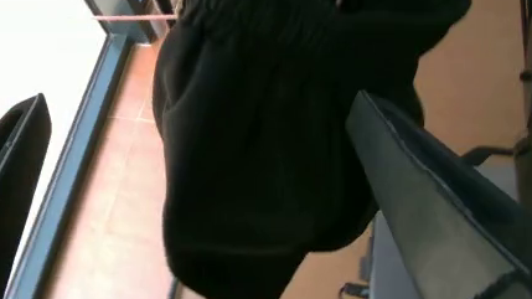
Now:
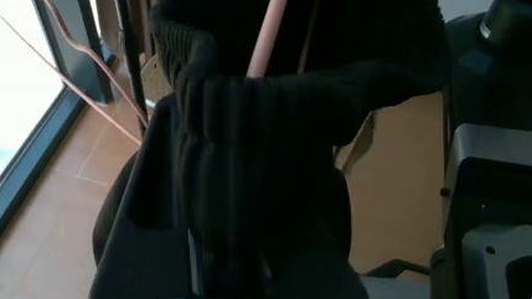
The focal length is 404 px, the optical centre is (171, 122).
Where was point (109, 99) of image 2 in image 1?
[152, 39]
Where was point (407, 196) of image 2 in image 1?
[487, 77]
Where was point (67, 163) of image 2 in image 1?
[126, 108]
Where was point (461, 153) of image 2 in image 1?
out of view
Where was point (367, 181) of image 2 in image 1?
[439, 69]
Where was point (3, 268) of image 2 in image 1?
[90, 213]
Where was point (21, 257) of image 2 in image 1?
[104, 201]
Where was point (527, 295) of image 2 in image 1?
out of view
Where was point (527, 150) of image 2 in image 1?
out of view
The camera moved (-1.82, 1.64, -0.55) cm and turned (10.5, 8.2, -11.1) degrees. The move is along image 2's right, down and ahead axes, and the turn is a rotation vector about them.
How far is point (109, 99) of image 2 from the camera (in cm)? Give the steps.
Same point in image 1: (152, 39)
Lens distortion: small
With the camera's turn undone = (152, 39) rotated by (-10.5, -8.2, 11.1) degrees = (104, 106)
Shift in y = 106 − 99 = 7 px, too small to triangulate
Depth by eye ≈ 172.5 cm
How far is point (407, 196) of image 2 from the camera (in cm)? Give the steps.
Same point in image 1: (487, 77)
Lens distortion: too large to triangulate
Depth by eye ≈ 134.1 cm
